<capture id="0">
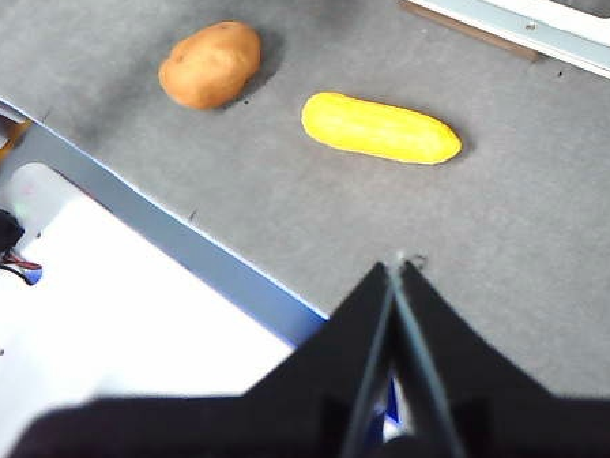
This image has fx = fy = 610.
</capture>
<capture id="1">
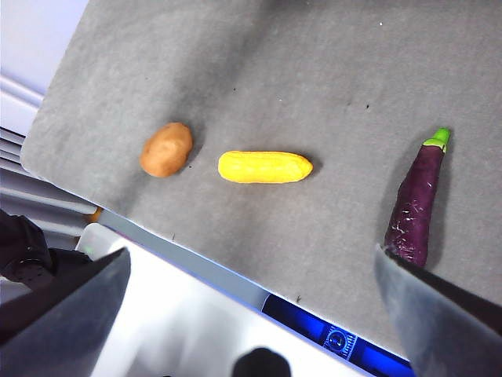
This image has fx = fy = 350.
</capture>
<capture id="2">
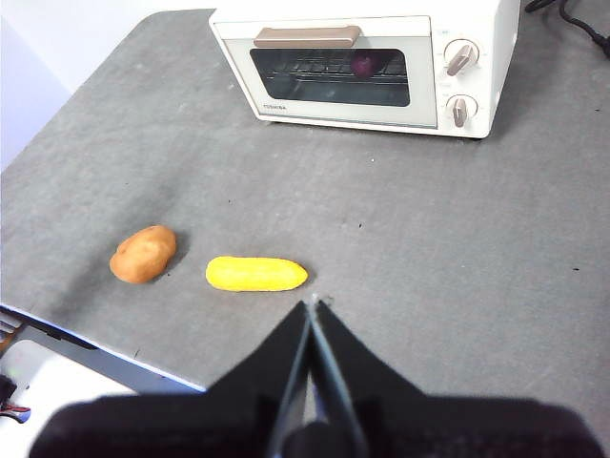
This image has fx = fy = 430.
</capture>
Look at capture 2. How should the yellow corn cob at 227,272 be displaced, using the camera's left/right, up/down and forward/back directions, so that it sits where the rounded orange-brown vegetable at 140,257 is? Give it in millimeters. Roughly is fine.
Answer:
124 millimetres left, 15 millimetres up, 42 millimetres forward.
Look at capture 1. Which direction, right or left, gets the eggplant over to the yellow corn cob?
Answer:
Left.
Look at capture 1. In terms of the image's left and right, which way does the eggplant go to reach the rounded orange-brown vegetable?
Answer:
Left.
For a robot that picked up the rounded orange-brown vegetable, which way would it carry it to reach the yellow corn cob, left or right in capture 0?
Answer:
Right.
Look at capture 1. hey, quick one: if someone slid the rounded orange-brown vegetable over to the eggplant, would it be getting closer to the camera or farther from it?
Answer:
Closer.
